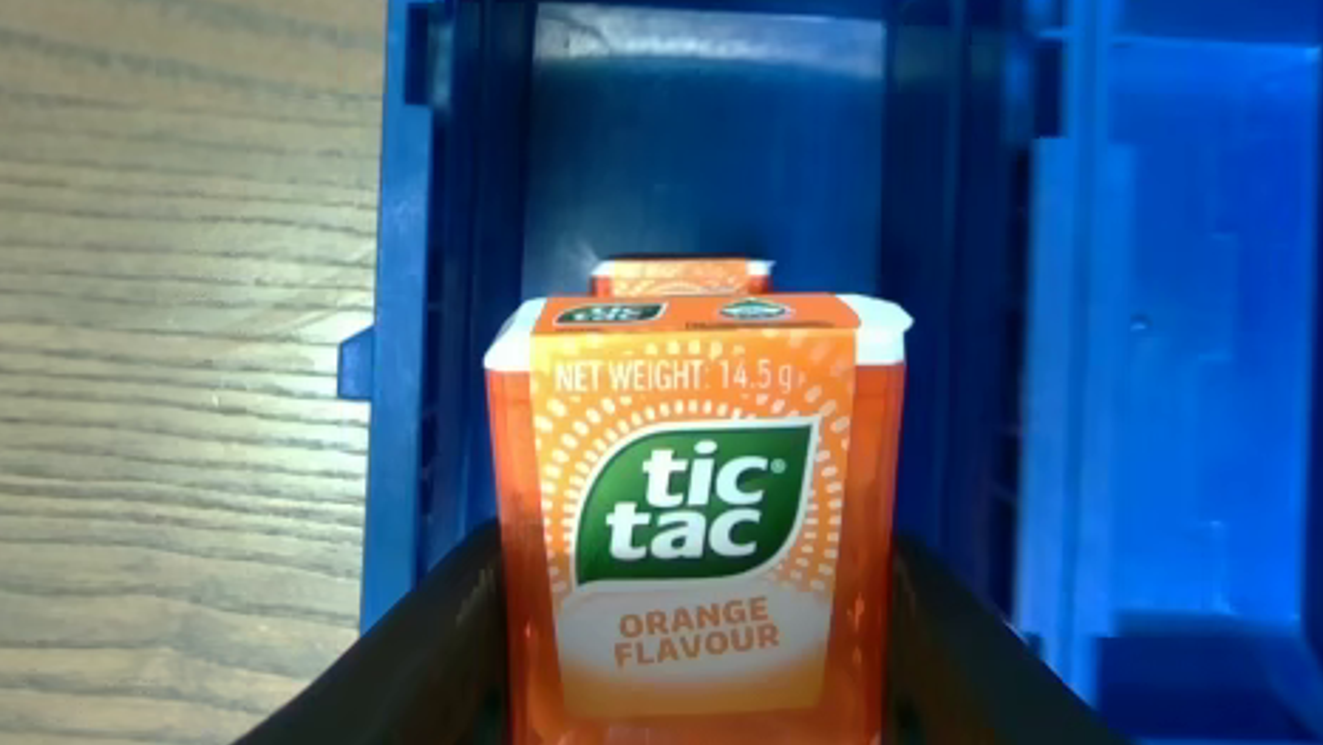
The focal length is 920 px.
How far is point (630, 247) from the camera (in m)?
0.209
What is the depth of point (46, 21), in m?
0.211
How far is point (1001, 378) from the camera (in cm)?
14.2
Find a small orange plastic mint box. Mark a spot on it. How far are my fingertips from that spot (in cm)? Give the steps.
Where the fingertips would meet: pixel (682, 583), depth: about 9.6 cm
Small orange plastic mint box: pixel (695, 412), depth: about 8.1 cm
Ahead = object depth - fingertip depth = 8.1 - 9.6 = -1.5 cm
Right of the fingertips: about 0.1 cm
Down from the fingertips: about -2.1 cm
Straight-line distance = sqrt(ahead^2 + right^2 + down^2) = sqrt((-1.5)^2 + 0.1^2 + (-2.1)^2) = 2.6 cm
